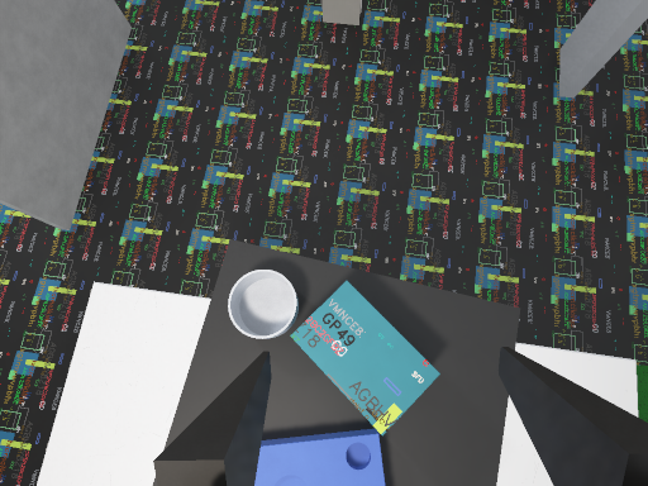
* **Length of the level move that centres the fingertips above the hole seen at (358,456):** 10 cm
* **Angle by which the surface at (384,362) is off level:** 0°
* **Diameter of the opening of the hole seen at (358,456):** 3 cm
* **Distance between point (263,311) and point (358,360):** 14 cm
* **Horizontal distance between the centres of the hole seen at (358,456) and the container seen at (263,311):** 20 cm
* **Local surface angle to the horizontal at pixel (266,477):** 0°
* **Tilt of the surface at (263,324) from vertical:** 90°
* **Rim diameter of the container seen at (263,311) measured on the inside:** 7 cm
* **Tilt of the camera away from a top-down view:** 15°
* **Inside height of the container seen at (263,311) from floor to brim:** 4 cm
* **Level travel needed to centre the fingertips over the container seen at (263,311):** 12 cm
